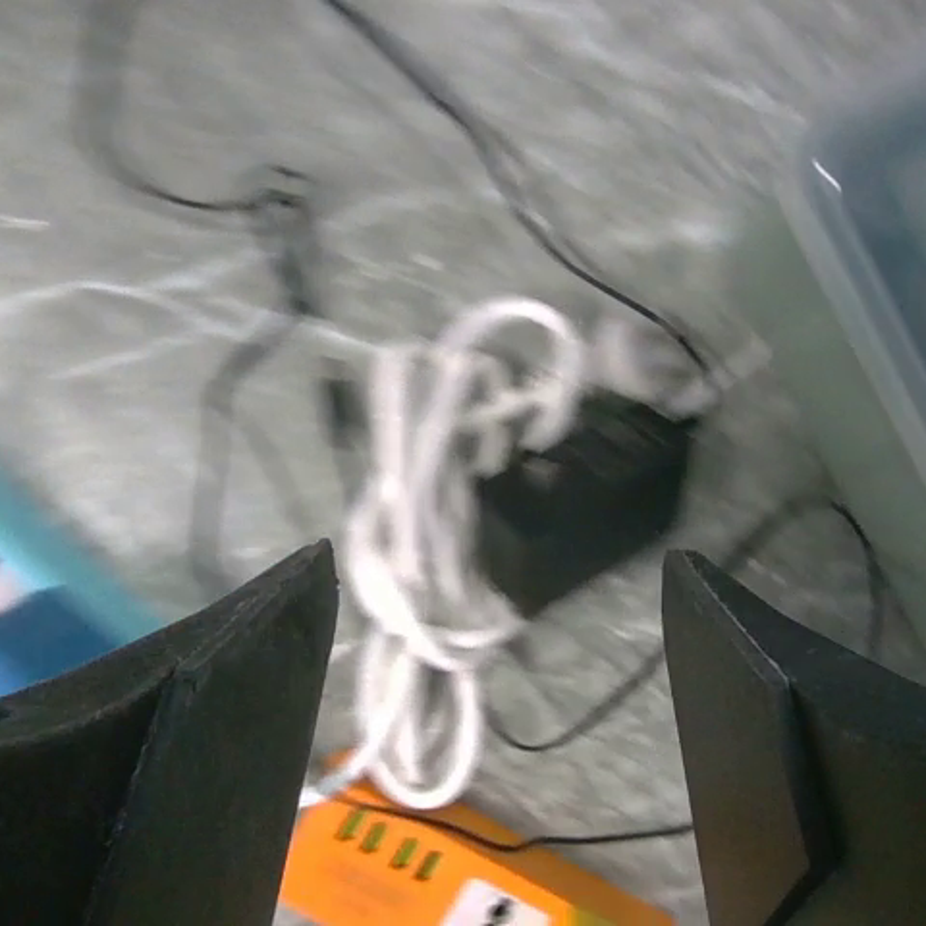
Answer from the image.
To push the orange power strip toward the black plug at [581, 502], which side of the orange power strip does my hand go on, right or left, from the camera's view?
left
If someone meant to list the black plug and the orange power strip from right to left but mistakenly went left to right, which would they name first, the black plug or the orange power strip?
the orange power strip
